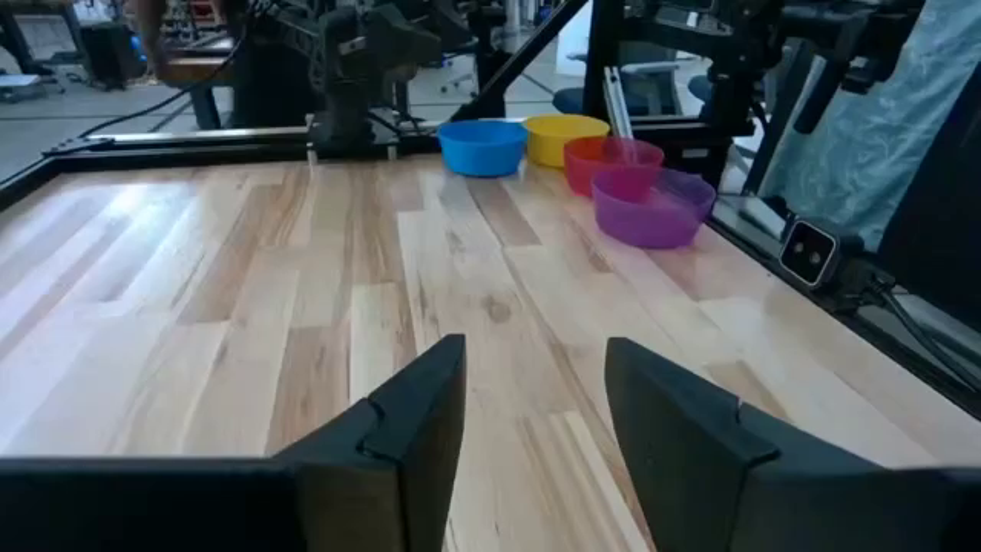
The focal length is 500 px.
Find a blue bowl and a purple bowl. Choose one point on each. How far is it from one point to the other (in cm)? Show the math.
Blue bowl: at (475, 158), depth ≈ 63.0 cm
Purple bowl: at (641, 189), depth ≈ 54.7 cm
Difference across the image ≈ 19.3 cm
Depth difference = 63.0 − 54.7 = 8.3 cm
Total distance = √(difference across the image² + depth difference²) = √(19.3² + 8.3²) = 21.0 cm
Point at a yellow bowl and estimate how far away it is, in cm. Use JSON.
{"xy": [543, 131], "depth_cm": 71.1}
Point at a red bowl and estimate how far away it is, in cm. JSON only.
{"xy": [598, 147], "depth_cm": 61.1}
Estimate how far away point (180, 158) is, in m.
0.675
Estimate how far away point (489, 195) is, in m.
0.592
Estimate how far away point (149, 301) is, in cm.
39.0
